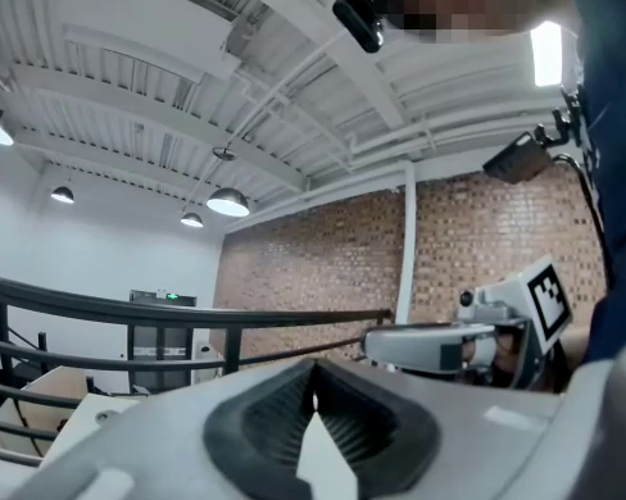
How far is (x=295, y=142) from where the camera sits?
7.974ft

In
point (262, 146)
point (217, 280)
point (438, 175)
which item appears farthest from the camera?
point (217, 280)

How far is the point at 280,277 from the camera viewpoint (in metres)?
3.196

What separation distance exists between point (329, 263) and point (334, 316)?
4.402ft

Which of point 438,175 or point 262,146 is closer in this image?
point 438,175

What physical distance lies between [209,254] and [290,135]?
163.63 inches

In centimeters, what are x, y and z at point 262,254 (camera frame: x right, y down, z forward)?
(-101.1, 8.4, 375.9)

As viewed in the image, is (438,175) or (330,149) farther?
(330,149)

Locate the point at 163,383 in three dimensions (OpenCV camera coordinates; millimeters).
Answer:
(-3771, 3345, 3411)

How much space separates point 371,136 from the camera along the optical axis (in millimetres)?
2086

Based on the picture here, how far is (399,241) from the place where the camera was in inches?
76.47

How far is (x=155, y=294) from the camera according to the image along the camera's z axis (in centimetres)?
396.9

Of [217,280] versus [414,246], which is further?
[217,280]

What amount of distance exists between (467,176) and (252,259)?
3.845m

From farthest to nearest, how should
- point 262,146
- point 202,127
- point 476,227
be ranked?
point 262,146 → point 202,127 → point 476,227

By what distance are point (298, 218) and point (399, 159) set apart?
5.834ft

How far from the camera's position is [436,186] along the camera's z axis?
1737 millimetres

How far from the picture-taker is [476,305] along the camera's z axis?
0.153 meters

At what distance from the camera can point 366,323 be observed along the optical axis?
6.504 feet

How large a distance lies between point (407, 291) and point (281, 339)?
6.869ft

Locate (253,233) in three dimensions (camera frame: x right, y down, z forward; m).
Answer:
(-1.334, -0.371, 4.196)

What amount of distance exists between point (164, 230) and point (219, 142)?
346.1 centimetres

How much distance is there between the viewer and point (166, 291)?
13.675ft
